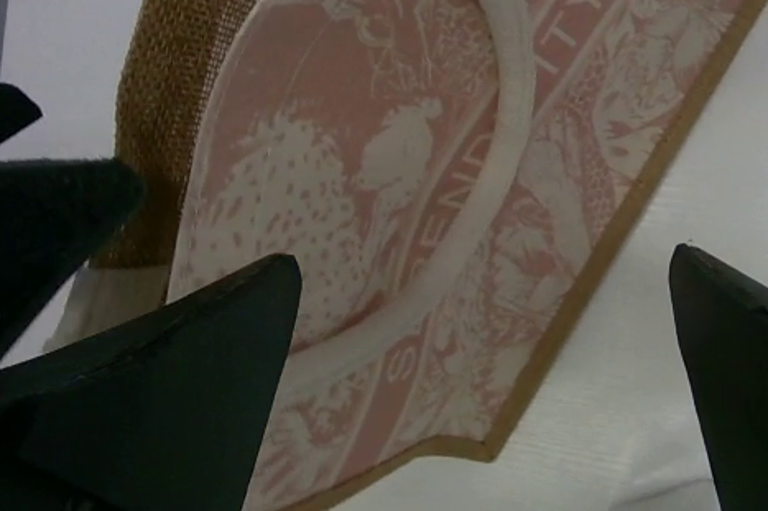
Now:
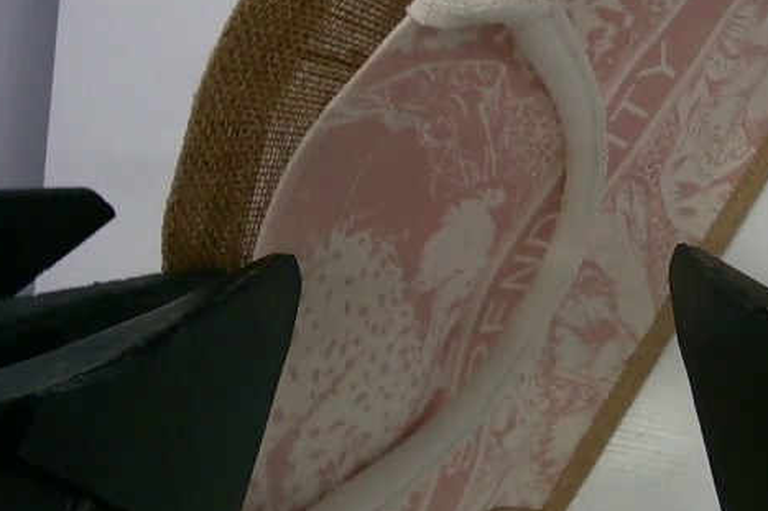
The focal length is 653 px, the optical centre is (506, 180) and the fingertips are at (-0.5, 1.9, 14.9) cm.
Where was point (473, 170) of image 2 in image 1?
[410, 76]
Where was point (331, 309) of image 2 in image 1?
[274, 187]
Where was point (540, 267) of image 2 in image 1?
[475, 185]
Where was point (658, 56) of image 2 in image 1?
out of view
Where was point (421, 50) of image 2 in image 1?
out of view
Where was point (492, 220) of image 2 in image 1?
[430, 131]
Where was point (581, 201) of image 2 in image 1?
[512, 118]
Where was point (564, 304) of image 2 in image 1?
[502, 230]
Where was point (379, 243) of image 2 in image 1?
[320, 134]
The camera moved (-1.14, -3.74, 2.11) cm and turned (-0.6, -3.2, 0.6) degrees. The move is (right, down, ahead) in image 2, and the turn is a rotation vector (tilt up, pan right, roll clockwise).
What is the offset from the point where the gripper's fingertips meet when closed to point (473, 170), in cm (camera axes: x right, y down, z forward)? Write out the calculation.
Match in image 1: (410, 76)
Lens distortion: small
With the camera's turn undone = (410, 76) rotated by (0.6, 3.2, -0.6) degrees = (446, 71)
Shift in y = 71 − 170 = -99 px
Pixels from centre = 71 − 180 = -109 px
Depth = (focal length × move down − pixels from centre × move ahead) ÷ shift = (653 × (-3.74) − (-109) × 2.11) ÷ (-99) = (-2442.22 − (-229.99)) ÷ (-99) = -2212.23 ÷ (-99) = 22.3 cm
Right of the camera = (x − centre x) × depth ÷ focal length = (473 − 506) × 22.3 ÷ 653 = -1.1 cm
Down from the camera = (y − centre y) × depth ÷ focal length = (170 − 180) × 22.3 ÷ 653 = -0.3 cm
From the fingertips = (right, down, depth) − fingertips = (-1.1, -0.3, 22.3) − (-0.5, 1.9, 14.9) = (-0.6, -2.2, 7.4) cm
Would the fingertips close on that exact spot? no
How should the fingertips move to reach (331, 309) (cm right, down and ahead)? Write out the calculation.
Match in image 1: (274, 187)
Lens distortion: small
With the camera's turn undone = (274, 187) rotated by (0.6, 3.2, -0.6) degrees = (314, 182)
Shift in y = 182 − 309 = -127 px
Pixels from centre = 182 − 180 = 2 px
Depth = (focal length × move down − pixels from centre × move ahead) ÷ shift = (653 × (-3.74) − 2 × 2.11) ÷ (-127) = (-2442.22 − 4.22) ÷ (-127) = -2446.44 ÷ (-127) = 19.3 cm
Right of the camera = (x − centre x) × depth ÷ focal length = (331 − 506) × 19.3 ÷ 653 = -5.2 cm
Down from the camera = (y − centre y) × depth ÷ focal length = (309 − 180) × 19.3 ÷ 653 = 3.8 cm
From the fingertips = (right, down, depth) − fingertips = (-5.2, 3.8, 19.3) − (-0.5, 1.9, 14.9) = (-4.7, 1.9, 4.4) cm
Would the fingertips close on that exact spot? no
